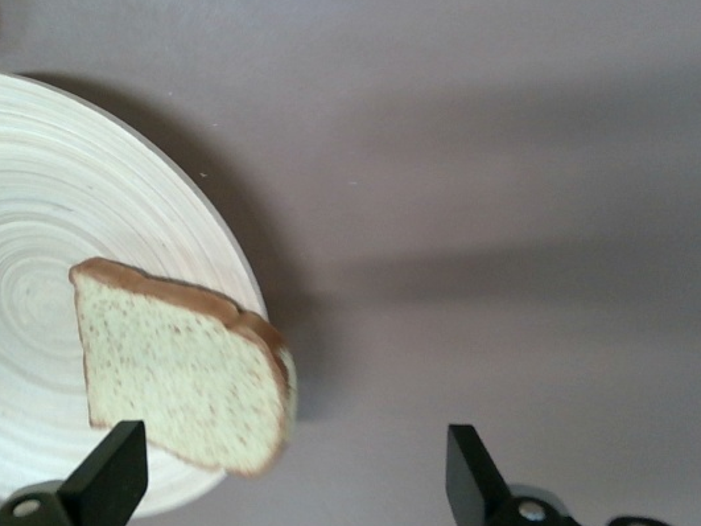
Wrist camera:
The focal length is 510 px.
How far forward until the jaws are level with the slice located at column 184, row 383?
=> 4.8 inches
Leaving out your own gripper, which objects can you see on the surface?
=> Sliced bread and a round plate
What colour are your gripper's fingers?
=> Black
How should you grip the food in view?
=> Gently, without squashing it
